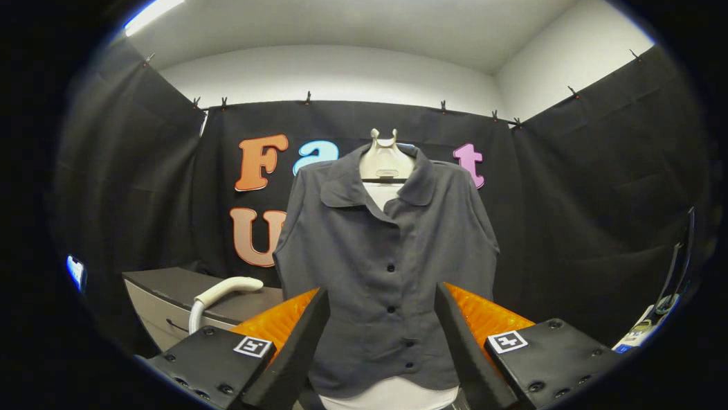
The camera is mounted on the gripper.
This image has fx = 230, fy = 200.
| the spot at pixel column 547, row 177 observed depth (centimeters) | 95.3 |
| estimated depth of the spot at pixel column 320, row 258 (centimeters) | 41.2 |
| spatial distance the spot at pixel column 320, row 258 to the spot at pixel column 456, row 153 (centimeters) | 101.9 |
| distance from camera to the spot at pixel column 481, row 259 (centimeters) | 39.5 |
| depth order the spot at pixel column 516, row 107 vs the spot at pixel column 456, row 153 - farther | spot at pixel column 516, row 107 |
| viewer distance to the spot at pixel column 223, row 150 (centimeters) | 108.4 |
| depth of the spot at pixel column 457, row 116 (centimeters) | 120.9 |
